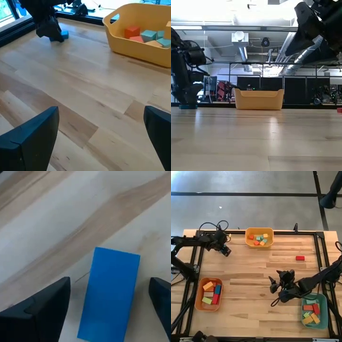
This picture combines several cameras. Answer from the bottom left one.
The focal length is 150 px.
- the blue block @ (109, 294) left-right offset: 0.4 centimetres left
